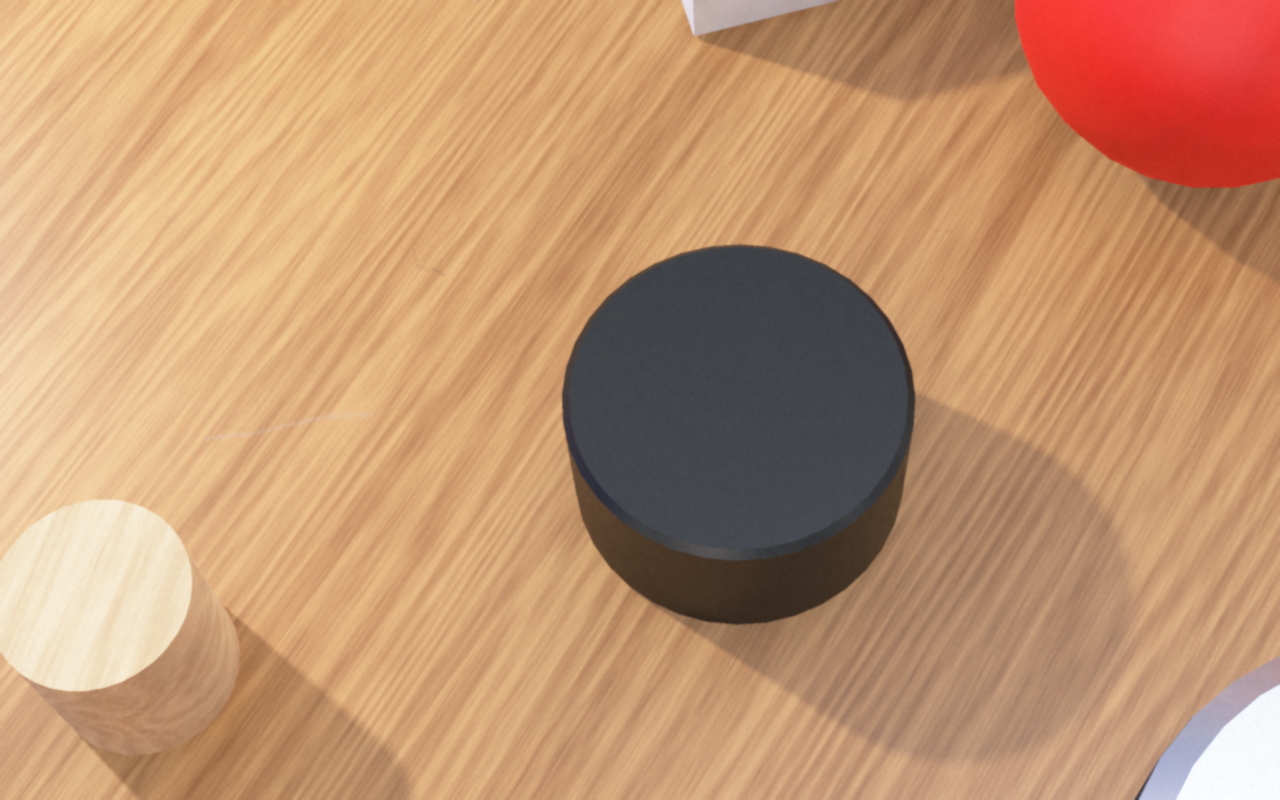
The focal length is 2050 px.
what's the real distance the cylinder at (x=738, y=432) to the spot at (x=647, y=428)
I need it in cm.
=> My estimate is 1.3 centimetres.
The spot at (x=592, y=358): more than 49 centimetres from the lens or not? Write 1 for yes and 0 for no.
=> 0
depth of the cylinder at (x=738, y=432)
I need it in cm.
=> Looks like 29.5 centimetres.
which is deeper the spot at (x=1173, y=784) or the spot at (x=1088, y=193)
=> My answer is the spot at (x=1088, y=193).
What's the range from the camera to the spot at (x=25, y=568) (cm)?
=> Looks like 28.9 centimetres.
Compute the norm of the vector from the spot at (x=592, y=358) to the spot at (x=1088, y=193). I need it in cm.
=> Estimated: 9.6 centimetres.
